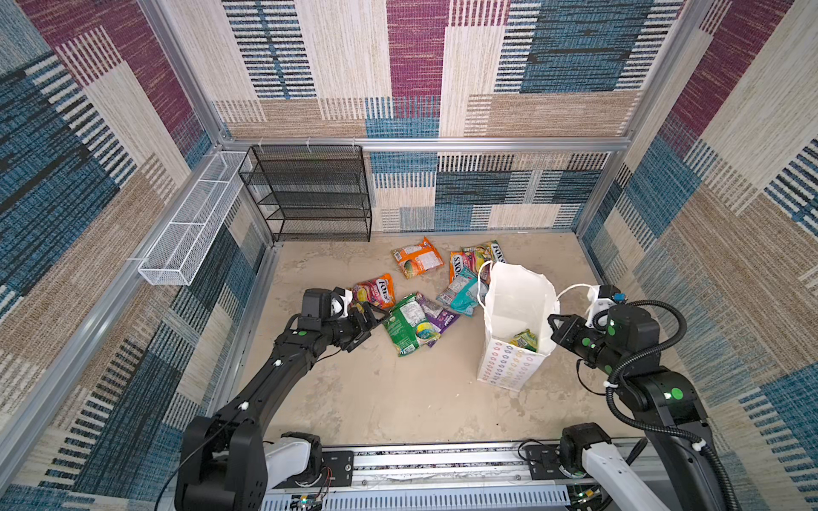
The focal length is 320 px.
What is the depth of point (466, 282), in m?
1.037
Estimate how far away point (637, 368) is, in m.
0.496
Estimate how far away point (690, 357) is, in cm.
78.8
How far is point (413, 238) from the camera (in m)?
1.250
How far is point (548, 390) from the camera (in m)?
0.866
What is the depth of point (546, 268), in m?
1.137
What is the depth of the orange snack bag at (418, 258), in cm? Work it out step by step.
Physical span: about 14.3 cm
Opposite edges: (400, 266), (436, 250)
Span in pixels = sqrt((436 - 400)^2 + (266 - 250)^2) = 39 px
Distance = focal length * physical span / span in pixels = 320 * 14.3 / 39 = 117.3 cm
